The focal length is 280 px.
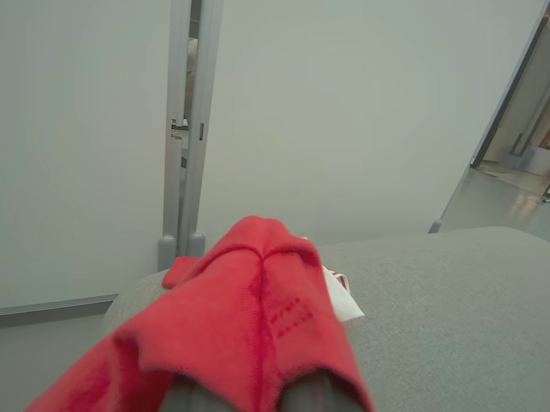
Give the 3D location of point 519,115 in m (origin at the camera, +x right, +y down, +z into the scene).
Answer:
(2.902, -1.069, 3.523)

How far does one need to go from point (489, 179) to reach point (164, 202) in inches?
143.08

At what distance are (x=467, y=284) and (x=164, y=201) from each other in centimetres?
59.7

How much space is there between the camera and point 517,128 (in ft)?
11.634

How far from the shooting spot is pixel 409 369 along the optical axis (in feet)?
0.941

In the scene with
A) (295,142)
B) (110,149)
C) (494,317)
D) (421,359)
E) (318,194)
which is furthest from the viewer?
(318,194)

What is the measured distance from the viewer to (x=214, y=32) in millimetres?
526

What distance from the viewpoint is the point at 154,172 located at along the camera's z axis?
580 mm

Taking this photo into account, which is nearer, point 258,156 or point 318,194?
point 258,156

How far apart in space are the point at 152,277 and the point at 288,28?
53.5 centimetres

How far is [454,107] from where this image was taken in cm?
87.9

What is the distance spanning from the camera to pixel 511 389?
0.924 feet

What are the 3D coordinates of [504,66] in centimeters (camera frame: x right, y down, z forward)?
(69.0, -42.2, 89.9)

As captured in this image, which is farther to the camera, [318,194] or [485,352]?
[318,194]

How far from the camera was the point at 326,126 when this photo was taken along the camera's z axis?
28.24 inches

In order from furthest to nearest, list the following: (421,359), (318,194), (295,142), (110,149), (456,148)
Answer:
(456,148) > (318,194) > (295,142) > (110,149) > (421,359)

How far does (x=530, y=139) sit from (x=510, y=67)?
3.572 meters

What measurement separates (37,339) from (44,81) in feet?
1.843

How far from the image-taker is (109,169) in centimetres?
53.7

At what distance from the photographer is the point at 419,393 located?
261 millimetres

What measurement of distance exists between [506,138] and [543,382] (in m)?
4.253

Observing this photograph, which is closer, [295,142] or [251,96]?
[251,96]

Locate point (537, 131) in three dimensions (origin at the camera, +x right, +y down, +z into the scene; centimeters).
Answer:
(318.4, -90.8, 359.4)
